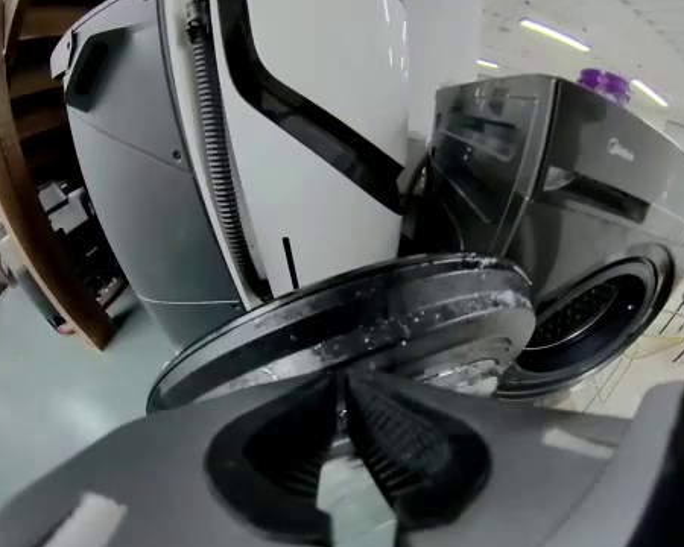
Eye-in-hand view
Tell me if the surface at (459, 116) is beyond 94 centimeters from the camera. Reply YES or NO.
NO.
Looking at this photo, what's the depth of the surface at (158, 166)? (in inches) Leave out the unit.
10.8
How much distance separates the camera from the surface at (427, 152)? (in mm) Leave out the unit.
641
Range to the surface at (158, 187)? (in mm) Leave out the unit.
295
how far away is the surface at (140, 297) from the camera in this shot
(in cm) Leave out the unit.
45.7
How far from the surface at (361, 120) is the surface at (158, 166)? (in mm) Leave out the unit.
323
